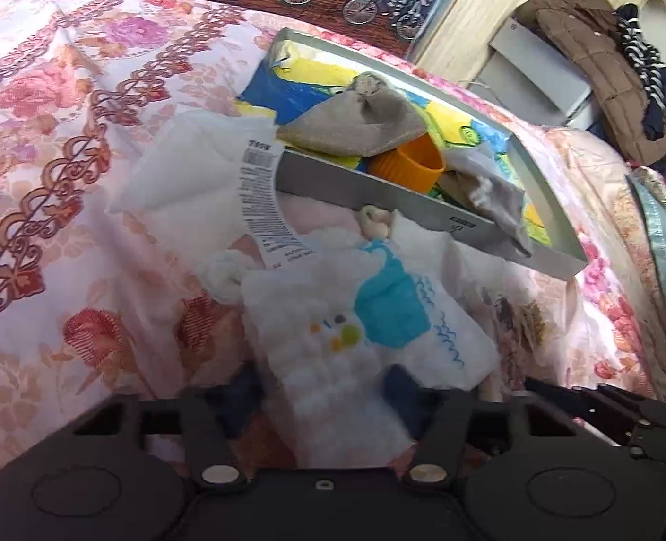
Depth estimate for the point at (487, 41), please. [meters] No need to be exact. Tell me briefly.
I'd say 0.92 m.
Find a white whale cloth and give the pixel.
(368, 334)
